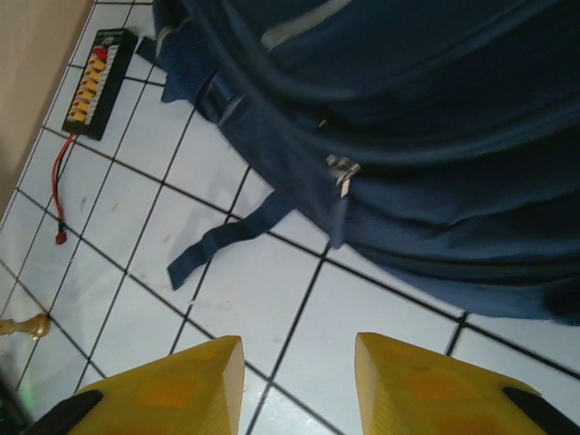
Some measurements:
Operator: Which vertical direction in the frame gets the bag at <426, 109> over to the loose strap at <227, 240>?
[A] down
[B] up
Robot: A
Operator: From where the camera sits, is the bag at <426, 109> closer or farther than the loose strap at <227, 240>?
[A] closer
[B] farther
Robot: A
Operator: right or left: where does the loose strap at <227, 240> have to go to get to the bag at <426, 109>?
[A] right
[B] left
Robot: A
